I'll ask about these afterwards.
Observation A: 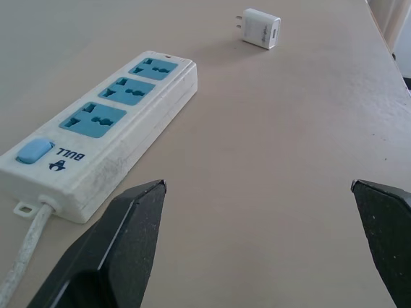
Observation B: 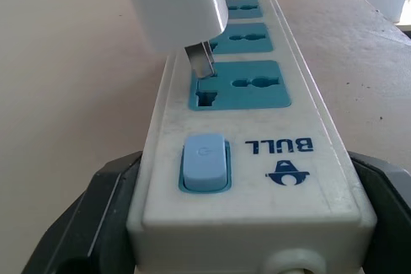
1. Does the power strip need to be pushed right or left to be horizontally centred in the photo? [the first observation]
Right.
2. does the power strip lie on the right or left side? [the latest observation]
Right.
